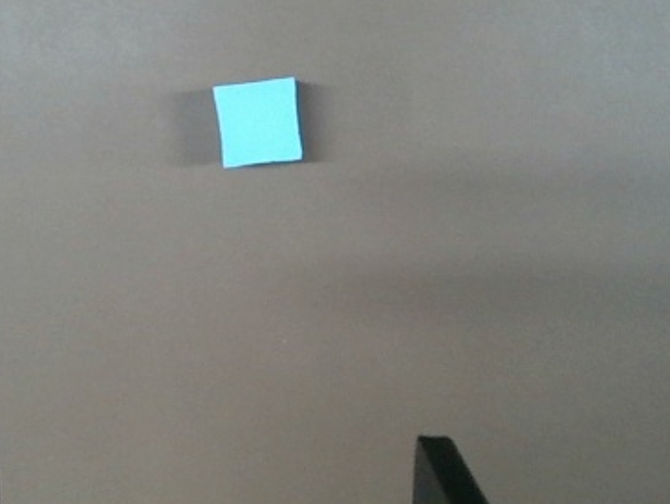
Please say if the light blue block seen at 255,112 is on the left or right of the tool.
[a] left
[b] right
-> b
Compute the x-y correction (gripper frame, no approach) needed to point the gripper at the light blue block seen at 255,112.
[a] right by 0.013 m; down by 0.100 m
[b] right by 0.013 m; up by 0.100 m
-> b
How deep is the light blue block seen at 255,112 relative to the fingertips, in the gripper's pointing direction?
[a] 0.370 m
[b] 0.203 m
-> a
